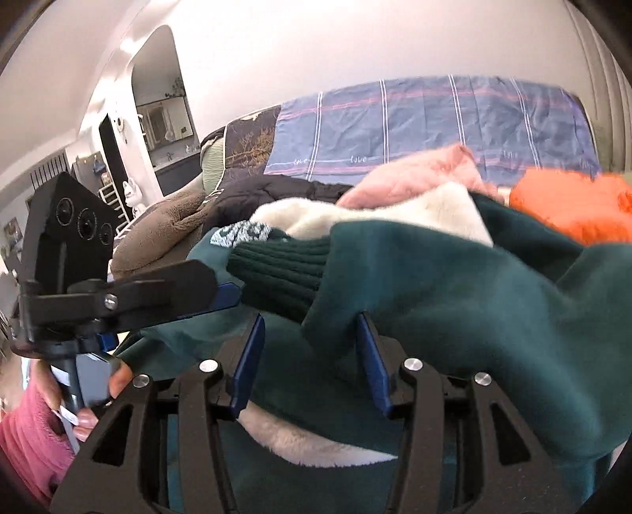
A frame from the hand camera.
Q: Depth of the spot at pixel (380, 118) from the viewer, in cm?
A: Around 84.3 cm.
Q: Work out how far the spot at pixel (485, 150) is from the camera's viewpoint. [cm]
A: I'd say 64.7 cm.
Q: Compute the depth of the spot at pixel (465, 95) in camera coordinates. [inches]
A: Its depth is about 25.9 in.
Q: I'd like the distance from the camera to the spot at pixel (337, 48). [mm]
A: It's about 866 mm away.
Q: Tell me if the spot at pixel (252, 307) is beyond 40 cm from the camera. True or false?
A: false
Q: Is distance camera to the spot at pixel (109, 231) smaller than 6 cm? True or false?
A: false
